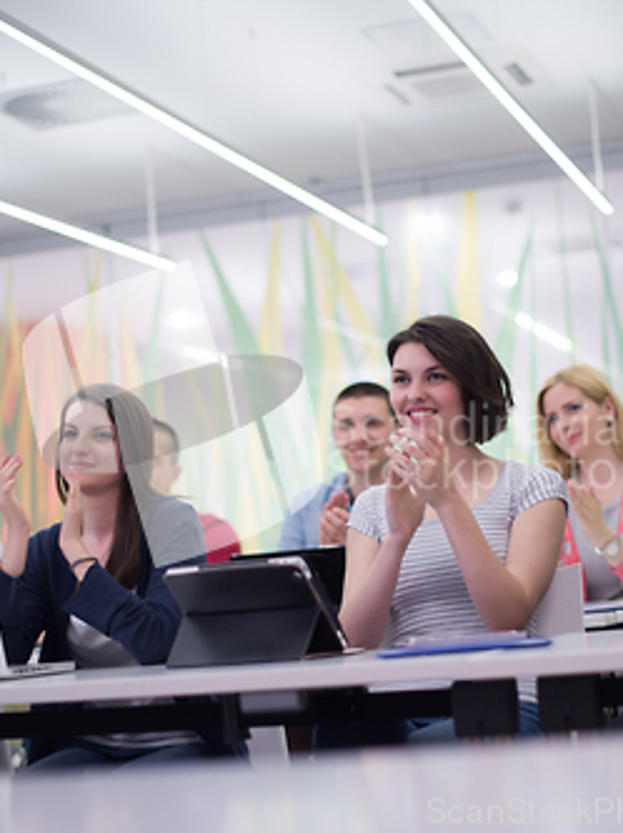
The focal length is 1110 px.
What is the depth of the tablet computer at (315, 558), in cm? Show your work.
Opposite edges: (229, 561), (345, 561)
True span ≈ 20.9 cm
Span in the image = 345 − 229 = 116 px
Distance from the camera = focal length × true span ÷ span in the image = 1110 × 20.9 ÷ 116 = 200.0 cm
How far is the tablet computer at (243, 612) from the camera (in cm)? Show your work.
Opposite edges: (168, 657), (347, 644)
True span ≈ 26.5 cm
Span in the image = √((347 − 168)² + (657 − 644)²) = 179 px
Distance from the camera = focal length × true span ÷ span in the image = 1110 × 26.5 ÷ 179 = 164.3 cm
